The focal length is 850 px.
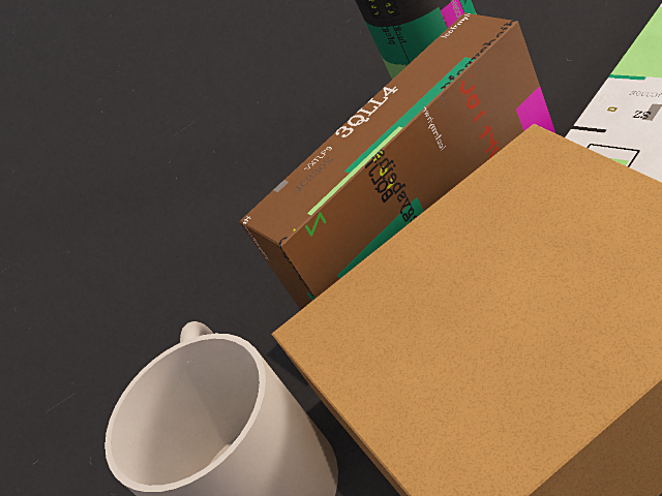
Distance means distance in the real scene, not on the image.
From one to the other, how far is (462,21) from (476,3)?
20.4 centimetres

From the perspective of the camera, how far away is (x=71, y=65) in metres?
0.93

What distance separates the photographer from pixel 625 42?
540 mm

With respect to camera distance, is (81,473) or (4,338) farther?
(4,338)

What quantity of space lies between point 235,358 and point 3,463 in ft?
0.69

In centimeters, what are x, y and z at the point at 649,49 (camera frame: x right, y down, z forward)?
(18.3, -11.4, 49.3)

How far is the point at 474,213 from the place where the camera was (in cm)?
39.7

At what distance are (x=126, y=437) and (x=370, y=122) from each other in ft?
0.64

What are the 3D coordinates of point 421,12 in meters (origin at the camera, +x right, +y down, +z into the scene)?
(0.053, -0.139, 0.503)

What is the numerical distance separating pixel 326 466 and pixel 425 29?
0.874 ft

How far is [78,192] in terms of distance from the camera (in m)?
0.72

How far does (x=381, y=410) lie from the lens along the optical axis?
1.117 ft

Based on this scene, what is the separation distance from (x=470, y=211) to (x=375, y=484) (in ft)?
0.44

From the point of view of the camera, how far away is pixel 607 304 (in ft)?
1.08

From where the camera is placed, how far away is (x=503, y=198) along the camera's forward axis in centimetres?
39.5

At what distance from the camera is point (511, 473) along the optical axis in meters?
0.30

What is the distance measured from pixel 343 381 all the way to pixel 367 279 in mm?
57

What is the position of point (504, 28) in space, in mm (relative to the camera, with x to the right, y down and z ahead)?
(89, -113, 439)

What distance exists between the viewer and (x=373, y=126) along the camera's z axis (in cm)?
42.9
